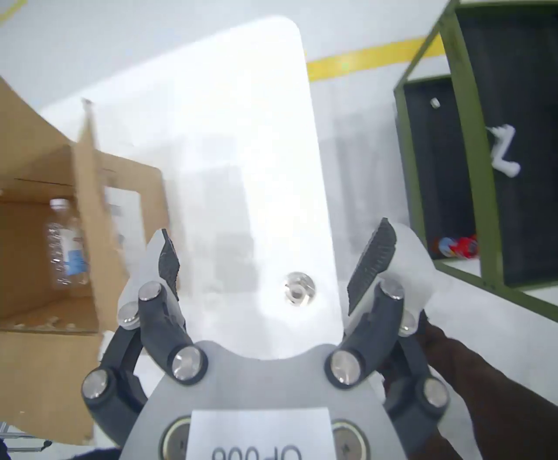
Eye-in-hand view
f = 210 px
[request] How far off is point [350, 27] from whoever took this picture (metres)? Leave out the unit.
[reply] 0.871
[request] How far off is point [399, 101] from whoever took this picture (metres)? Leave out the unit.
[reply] 0.728
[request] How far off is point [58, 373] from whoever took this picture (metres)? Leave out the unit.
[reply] 0.227
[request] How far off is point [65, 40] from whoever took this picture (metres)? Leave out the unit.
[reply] 1.182
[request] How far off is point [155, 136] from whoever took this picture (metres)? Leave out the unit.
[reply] 0.394
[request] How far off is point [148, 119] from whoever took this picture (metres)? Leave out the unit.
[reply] 0.395
